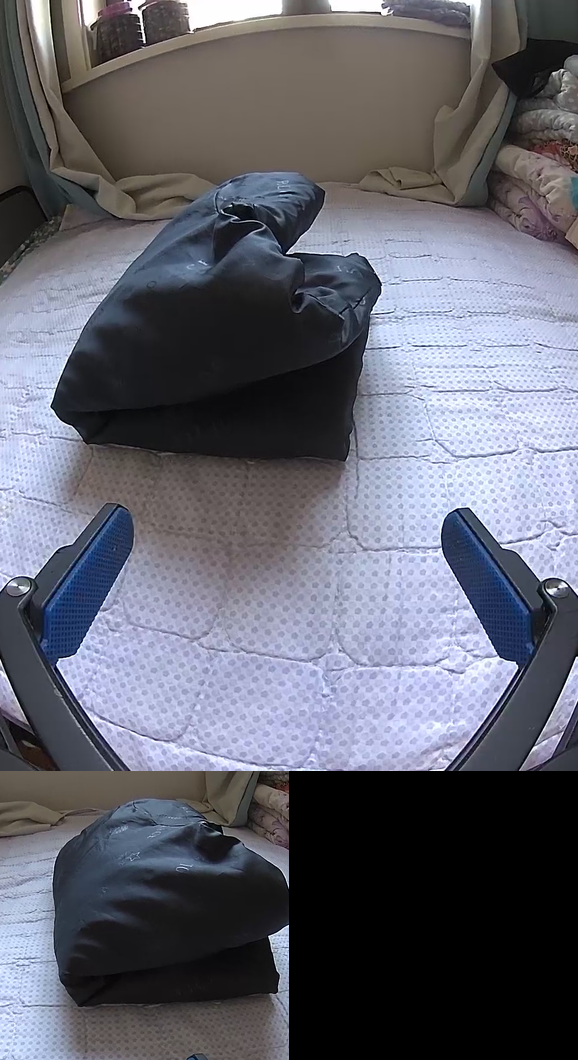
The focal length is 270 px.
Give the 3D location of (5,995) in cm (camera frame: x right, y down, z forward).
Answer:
(-15.2, 8.7, 26.4)

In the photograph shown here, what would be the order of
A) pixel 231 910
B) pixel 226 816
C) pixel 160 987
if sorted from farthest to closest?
pixel 226 816, pixel 160 987, pixel 231 910

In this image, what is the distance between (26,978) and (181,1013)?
0.593 ft

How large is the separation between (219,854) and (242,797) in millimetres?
787

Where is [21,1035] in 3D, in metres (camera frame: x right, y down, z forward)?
(-0.115, 0.114, 0.223)

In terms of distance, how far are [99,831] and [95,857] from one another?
7.4 cm

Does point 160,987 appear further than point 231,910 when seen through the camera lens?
Yes

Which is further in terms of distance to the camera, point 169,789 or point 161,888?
point 169,789

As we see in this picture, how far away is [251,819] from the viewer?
0.955 metres

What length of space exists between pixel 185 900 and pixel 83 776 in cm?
91.3

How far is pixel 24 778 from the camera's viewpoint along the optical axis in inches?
34.73

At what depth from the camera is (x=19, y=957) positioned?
0.322 meters

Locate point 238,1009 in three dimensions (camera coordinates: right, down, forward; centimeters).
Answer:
(10.7, 9.4, 27.5)

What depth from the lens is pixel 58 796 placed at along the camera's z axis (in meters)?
0.959

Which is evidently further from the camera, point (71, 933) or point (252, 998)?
point (252, 998)

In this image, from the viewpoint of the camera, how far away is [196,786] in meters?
1.050

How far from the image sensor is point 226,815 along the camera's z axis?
3.095ft

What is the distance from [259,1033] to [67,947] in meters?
0.213

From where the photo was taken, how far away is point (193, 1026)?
0.253 m

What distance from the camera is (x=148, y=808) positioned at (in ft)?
1.277

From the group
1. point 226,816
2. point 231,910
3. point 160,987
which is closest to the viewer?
point 231,910

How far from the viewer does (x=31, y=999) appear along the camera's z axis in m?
0.264

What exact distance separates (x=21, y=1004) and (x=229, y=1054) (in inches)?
8.72
